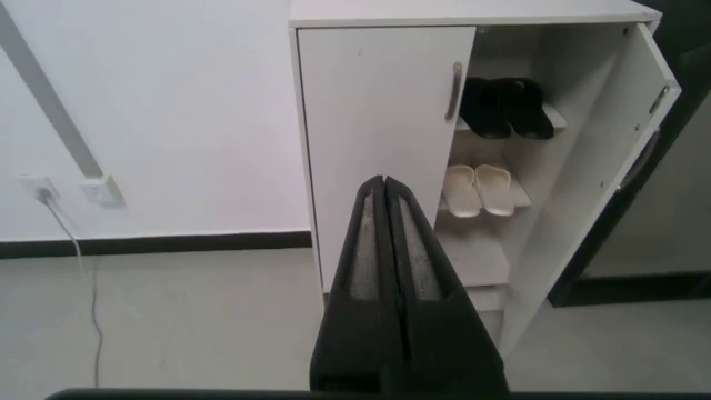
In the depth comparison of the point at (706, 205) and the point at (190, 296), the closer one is the point at (706, 205).
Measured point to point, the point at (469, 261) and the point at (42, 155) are 109cm apart.
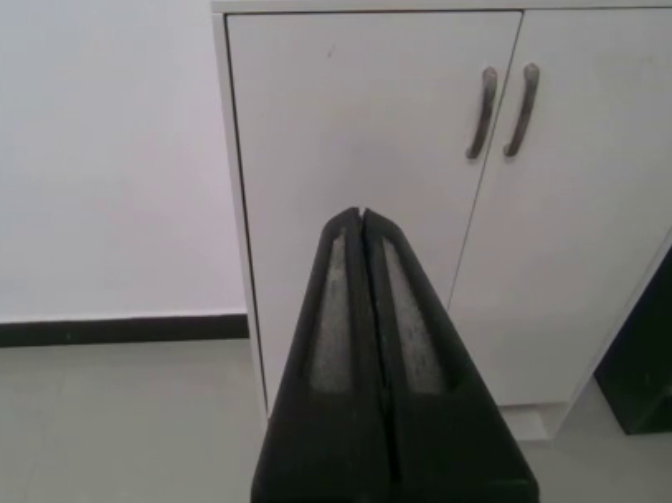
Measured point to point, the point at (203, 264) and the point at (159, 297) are 12cm apart.
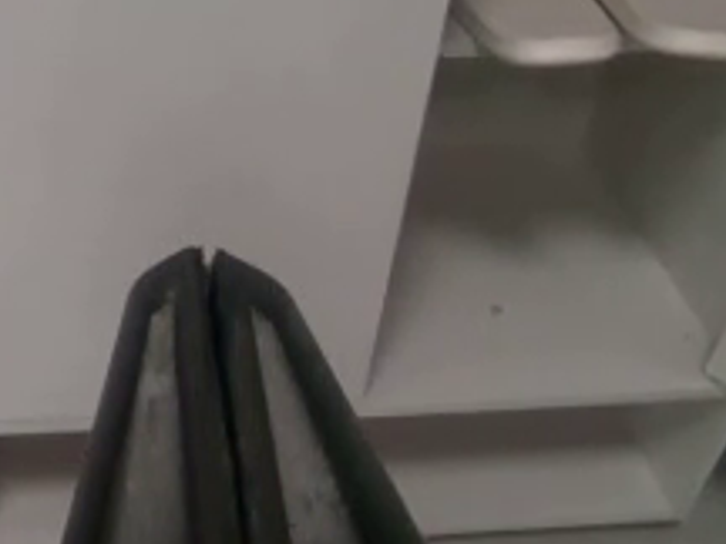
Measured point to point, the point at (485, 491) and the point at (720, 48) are 34cm apart.
